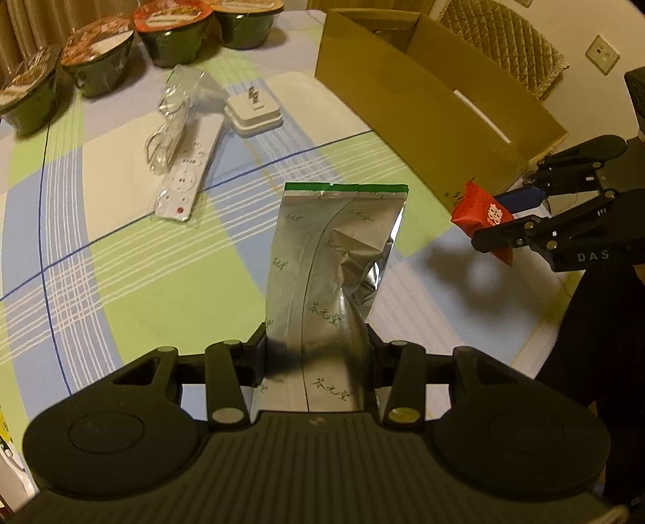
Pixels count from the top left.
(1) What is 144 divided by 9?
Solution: 144 divided by 9 is 16.
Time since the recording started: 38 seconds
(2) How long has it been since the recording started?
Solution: It has been 38 seconds since the recording started.
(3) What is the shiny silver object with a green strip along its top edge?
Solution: A sealed packet
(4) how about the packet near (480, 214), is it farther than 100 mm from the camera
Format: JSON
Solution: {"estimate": true}
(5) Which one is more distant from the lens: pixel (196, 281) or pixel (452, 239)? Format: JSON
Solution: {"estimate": "pixel (452, 239)"}
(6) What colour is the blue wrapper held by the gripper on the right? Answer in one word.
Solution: Red
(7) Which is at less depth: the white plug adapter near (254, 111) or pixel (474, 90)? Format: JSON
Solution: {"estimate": "white plug adapter near (254, 111)"}
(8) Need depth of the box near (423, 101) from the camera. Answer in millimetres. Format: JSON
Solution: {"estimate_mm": 286}
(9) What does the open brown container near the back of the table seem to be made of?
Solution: It seems to be made of cardboard.
